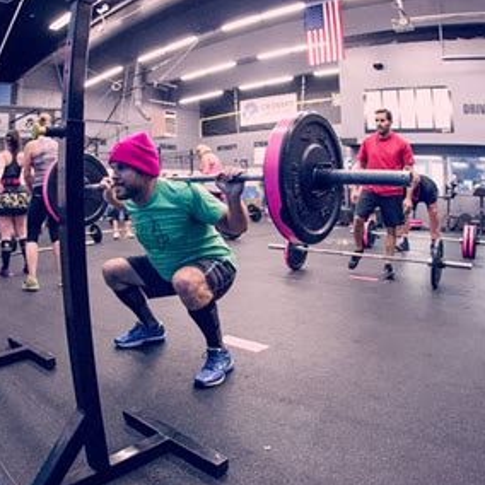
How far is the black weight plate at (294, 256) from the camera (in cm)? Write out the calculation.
Edges: (293, 243), (293, 271)
Physical size: about 23.5 cm
Size in the image = 271 - 243 = 28 px
Focal length: about 460 px
Distance = focal length * physical size / size in the image = 460 * 23.5 / 28 = 386.1 cm
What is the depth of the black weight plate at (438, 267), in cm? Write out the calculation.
Edges: (437, 240), (437, 288)
Physical size: about 34.0 cm
Size in the image = 288 - 240 = 48 px
Distance = focal length * physical size / size in the image = 460 * 34.0 / 48 = 325.8 cm
